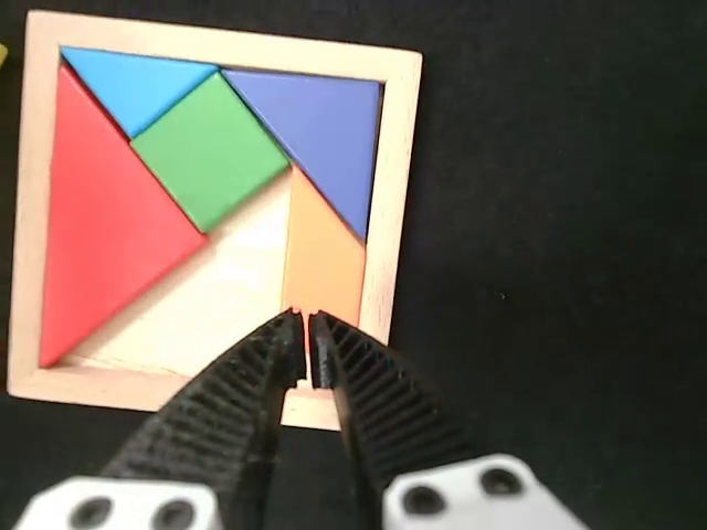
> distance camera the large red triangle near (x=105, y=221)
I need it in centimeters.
16.2
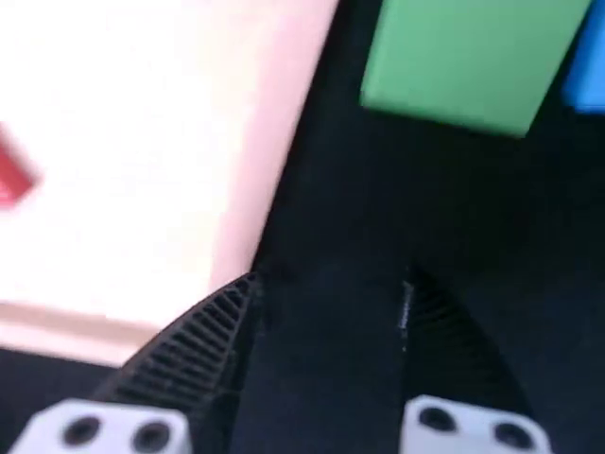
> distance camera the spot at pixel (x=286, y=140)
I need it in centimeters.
11.1
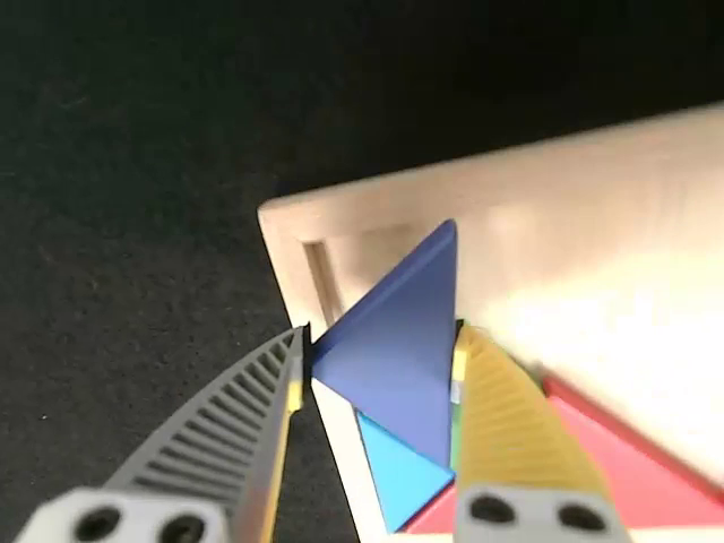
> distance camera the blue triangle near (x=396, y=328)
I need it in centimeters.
11.3
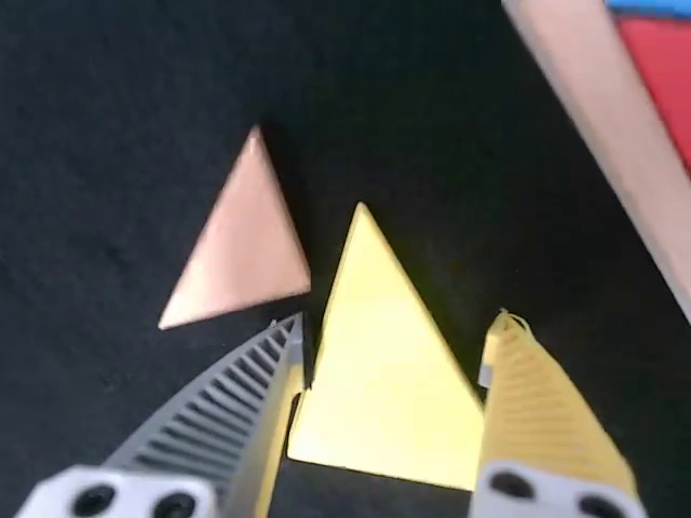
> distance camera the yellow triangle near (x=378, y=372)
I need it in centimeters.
11.2
